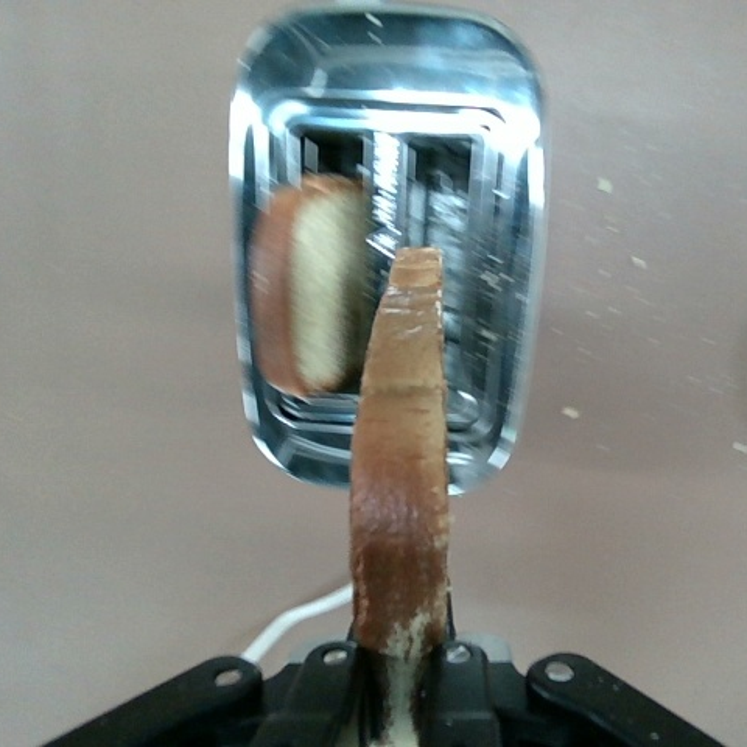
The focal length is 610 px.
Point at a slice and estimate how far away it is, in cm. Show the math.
Position in the image: (403, 467)
Opposite edges: (350, 497), (447, 497)
Size in pixels = 447 − 350 = 97 px
Real size ≈ 1.8 cm
Distance from the camera = focal length × real size / size in pixels = 610 × 1.8 / 97 = 11.3 cm
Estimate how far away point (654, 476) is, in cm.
52.8
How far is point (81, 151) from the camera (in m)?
0.466
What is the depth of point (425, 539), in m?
0.111
